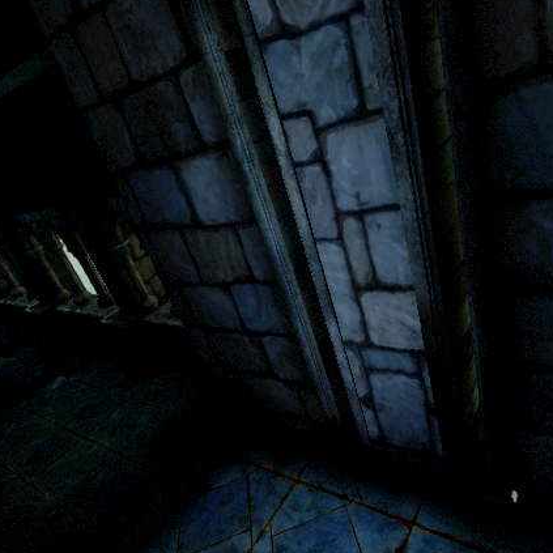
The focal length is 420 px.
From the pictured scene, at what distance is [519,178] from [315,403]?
2253 millimetres

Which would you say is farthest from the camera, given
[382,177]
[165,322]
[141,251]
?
[141,251]

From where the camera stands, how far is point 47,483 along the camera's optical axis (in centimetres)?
578

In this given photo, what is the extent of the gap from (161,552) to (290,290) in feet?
7.57

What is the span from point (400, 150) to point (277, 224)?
0.95 meters

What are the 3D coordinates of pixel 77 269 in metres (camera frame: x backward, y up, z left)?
(-36.30, 0.41, 16.39)

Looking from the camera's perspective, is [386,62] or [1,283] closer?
[386,62]

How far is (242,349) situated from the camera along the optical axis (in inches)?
139

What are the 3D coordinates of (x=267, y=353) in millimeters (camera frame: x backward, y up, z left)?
(-3345, -628, 63)

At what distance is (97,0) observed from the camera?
260 cm

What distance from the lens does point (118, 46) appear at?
8.75 ft

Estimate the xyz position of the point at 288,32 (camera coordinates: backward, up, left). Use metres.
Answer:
(-2.02, 1.12, -0.06)

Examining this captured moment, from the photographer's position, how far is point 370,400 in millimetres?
2910

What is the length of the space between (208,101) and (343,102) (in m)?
0.85

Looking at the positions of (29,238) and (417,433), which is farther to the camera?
(29,238)

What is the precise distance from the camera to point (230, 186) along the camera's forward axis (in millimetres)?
2686

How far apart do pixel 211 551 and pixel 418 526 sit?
1.55 metres

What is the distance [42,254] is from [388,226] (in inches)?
365

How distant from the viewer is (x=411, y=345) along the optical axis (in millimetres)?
2454

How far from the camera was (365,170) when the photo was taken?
209 centimetres

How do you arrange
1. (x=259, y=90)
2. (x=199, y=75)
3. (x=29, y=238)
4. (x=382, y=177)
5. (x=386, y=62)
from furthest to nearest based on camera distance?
(x=29, y=238) > (x=199, y=75) > (x=259, y=90) > (x=382, y=177) > (x=386, y=62)

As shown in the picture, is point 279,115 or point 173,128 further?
point 173,128

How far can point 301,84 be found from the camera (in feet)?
6.83
